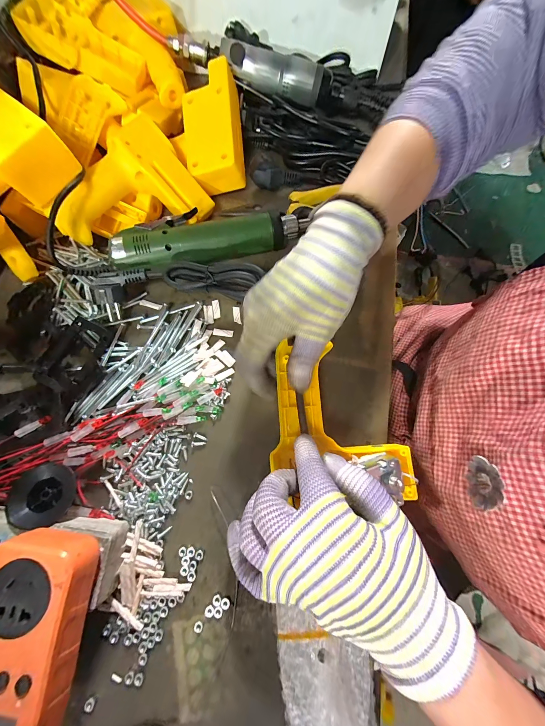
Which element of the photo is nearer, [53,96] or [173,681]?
[173,681]

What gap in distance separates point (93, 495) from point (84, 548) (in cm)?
6.9

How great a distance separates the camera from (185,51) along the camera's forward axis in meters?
0.310

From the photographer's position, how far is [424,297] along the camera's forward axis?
3.292 feet

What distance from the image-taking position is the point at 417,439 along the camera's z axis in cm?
26.7

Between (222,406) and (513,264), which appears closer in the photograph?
(222,406)

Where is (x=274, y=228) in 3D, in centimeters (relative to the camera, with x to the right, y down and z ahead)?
(0.2, -14.7, 28.4)

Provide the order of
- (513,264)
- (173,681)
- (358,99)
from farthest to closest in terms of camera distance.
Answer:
1. (513,264)
2. (358,99)
3. (173,681)

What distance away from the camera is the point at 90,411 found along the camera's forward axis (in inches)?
10.34

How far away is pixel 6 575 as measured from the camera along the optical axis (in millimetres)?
168

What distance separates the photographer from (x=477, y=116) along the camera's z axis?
18.5cm

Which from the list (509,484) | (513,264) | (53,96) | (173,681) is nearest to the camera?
(509,484)

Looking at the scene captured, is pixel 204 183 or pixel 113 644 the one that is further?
pixel 204 183

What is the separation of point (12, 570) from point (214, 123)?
437mm

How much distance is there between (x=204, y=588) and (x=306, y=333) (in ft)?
0.753

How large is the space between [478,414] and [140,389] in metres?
0.301

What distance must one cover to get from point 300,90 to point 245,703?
0.614m

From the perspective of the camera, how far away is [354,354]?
0.275 meters

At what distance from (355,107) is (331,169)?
95 millimetres

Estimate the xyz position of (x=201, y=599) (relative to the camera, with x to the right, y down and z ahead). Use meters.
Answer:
(-0.059, 0.197, 0.218)

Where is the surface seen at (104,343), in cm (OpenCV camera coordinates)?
(-17.7, -2.0, 27.7)

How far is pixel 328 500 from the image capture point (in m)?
0.161

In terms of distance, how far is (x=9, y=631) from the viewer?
16.0cm
